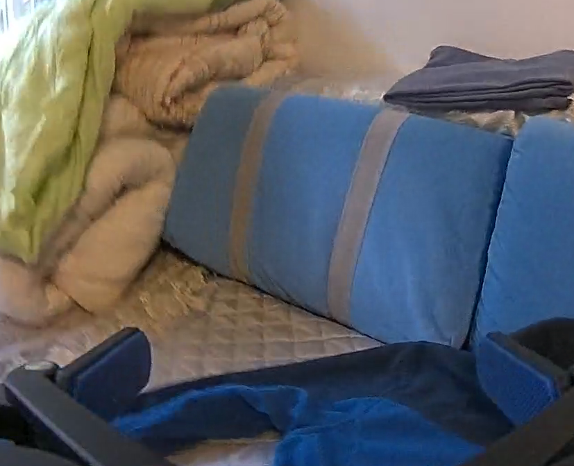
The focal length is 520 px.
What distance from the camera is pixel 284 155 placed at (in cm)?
81.9

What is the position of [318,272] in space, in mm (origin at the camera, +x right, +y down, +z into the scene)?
(49, 61, 796)

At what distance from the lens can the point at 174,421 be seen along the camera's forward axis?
0.578 m

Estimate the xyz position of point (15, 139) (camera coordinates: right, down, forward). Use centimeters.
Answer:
(-42.1, -13.9, 70.9)

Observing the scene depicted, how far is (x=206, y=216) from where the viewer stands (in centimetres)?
91.4

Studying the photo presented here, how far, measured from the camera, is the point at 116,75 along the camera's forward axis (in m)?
0.948

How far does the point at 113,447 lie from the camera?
0.216ft

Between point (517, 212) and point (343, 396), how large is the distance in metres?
0.322

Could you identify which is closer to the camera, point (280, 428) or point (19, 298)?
point (280, 428)

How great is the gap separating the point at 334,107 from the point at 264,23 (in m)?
0.450

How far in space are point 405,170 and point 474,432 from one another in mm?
369

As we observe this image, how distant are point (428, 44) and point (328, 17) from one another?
0.910 feet

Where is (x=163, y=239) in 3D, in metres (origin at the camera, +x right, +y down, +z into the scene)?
(-0.242, 0.014, 0.992)

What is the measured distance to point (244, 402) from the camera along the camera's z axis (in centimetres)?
59.3

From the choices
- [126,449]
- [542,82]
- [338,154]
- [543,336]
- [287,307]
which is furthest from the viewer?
[287,307]

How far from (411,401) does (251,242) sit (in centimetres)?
39.6

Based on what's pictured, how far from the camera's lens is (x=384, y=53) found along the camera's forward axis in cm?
105.8

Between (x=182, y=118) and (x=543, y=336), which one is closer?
(x=543, y=336)

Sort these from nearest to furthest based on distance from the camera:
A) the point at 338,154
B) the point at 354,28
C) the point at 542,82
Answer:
the point at 542,82, the point at 338,154, the point at 354,28

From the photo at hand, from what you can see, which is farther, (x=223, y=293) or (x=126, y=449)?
(x=223, y=293)

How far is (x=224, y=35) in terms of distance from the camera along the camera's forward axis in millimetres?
1057

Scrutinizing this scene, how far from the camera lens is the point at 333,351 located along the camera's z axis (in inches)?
29.88

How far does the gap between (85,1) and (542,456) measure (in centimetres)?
92.7
